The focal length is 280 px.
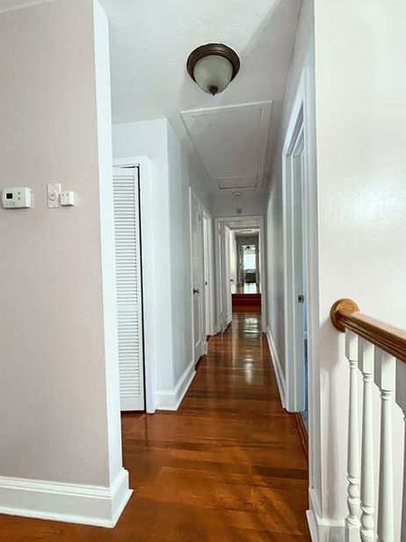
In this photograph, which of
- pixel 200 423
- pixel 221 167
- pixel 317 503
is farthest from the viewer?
pixel 221 167

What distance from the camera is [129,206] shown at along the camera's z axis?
223 centimetres

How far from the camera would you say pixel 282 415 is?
2.08 m

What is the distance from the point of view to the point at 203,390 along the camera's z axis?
2611 mm

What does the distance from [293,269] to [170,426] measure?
148cm

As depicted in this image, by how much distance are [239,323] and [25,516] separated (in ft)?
15.6

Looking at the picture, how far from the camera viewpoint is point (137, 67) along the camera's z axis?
67.5 inches

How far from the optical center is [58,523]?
1.29m

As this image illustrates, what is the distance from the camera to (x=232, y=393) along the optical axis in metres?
2.51

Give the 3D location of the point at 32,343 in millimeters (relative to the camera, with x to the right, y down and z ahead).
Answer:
(-806, 345, 1356)

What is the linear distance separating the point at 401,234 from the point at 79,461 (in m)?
1.73

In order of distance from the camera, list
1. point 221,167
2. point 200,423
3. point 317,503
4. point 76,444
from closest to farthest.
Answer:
point 317,503, point 76,444, point 200,423, point 221,167

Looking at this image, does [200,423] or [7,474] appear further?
[200,423]

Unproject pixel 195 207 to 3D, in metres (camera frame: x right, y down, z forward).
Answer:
(-0.08, -0.77, 3.40)

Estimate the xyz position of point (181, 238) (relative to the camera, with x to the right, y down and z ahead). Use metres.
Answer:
(-0.20, -0.31, 2.67)

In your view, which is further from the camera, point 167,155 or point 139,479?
point 167,155

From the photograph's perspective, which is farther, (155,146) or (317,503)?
(155,146)

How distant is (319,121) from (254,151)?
1.91 meters

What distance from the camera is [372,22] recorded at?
1059 millimetres

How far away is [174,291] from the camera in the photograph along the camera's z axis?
2365 millimetres

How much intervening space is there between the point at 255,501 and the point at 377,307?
3.62ft

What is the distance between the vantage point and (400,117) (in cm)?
106

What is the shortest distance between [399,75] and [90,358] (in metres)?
1.75
